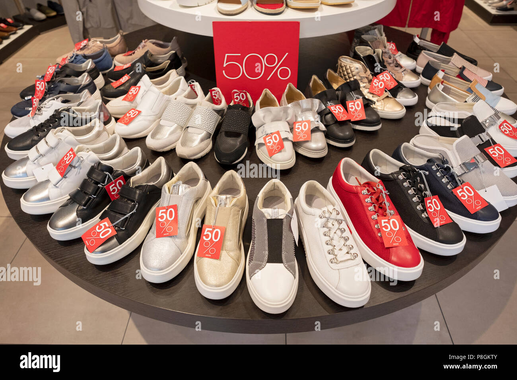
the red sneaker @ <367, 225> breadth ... 93 millimetres
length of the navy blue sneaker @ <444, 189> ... 244 millimetres
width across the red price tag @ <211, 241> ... 39 millimetres
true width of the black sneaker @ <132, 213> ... 85 millimetres
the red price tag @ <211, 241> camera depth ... 635 millimetres
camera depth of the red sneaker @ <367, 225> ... 665 millimetres
